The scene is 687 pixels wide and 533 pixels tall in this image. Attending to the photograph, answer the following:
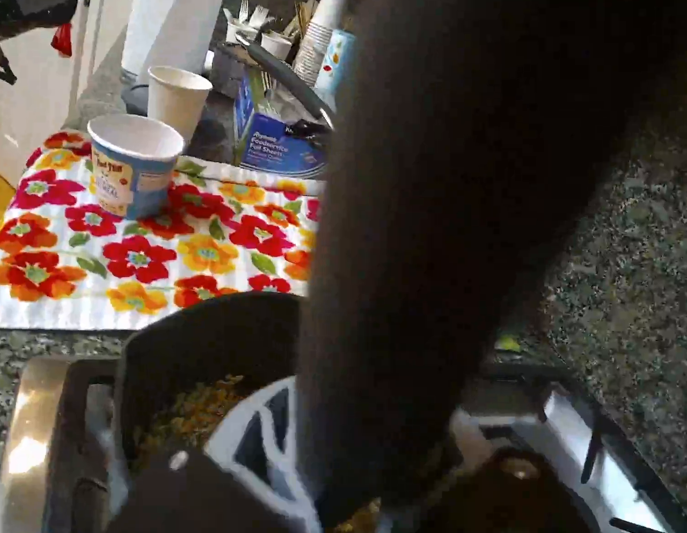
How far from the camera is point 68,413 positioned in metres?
0.238

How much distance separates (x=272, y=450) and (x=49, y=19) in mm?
477

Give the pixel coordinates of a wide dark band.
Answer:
(465,120)

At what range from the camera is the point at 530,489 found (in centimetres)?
7.2

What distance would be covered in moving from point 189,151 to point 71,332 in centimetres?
38.7

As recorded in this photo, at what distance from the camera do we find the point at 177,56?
0.767 metres

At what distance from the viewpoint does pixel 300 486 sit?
0.251 feet

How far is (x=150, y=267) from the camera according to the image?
1.327 ft

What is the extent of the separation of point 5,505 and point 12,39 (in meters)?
1.900

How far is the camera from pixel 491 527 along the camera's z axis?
0.212 feet

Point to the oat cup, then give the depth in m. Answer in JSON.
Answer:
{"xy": [134, 166], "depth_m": 0.412}

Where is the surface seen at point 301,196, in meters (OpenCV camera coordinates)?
(-0.061, -0.099, 0.628)

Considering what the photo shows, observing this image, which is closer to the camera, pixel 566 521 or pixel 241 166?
pixel 566 521

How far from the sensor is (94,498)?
0.700 ft

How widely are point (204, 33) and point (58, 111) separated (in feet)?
3.547

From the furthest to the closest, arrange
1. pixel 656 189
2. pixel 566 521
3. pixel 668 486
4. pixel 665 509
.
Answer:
1. pixel 656 189
2. pixel 668 486
3. pixel 665 509
4. pixel 566 521

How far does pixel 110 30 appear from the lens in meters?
1.325

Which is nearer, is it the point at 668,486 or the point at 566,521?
the point at 566,521

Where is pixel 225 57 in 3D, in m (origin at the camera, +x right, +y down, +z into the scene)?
(-0.250, -0.439, 0.898)
